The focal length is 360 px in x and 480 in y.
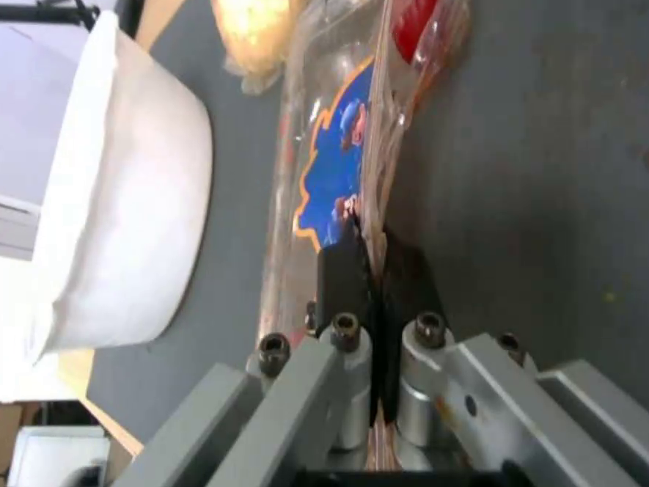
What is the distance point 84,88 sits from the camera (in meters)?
0.36

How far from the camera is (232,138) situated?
0.29m

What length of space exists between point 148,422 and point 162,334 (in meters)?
0.06

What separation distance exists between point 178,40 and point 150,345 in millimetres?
281

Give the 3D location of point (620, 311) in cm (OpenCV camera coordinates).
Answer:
(8.6, 1.5, 10.2)

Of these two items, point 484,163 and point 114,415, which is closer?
point 484,163

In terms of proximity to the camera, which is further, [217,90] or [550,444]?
[217,90]

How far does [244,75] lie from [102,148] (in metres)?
0.10

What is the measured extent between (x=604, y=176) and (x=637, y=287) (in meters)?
0.03

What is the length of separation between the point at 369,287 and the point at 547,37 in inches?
3.82

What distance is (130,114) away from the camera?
0.830ft

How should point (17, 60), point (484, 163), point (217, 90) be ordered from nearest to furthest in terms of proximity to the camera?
point (484, 163)
point (217, 90)
point (17, 60)

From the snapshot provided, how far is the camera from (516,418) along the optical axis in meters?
0.07

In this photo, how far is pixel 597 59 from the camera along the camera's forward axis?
0.12 meters

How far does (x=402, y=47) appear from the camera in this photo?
13.8 cm

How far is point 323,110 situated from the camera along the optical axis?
0.527 ft

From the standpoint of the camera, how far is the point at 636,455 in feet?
0.20

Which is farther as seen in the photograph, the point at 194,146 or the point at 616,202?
the point at 194,146

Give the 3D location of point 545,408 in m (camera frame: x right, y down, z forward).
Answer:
(0.041, 0.023, 0.066)

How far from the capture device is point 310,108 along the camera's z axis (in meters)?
0.17

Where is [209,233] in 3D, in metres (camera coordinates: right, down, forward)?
(-0.095, -0.006, 0.296)

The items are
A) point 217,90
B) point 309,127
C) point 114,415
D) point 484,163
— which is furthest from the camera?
point 114,415
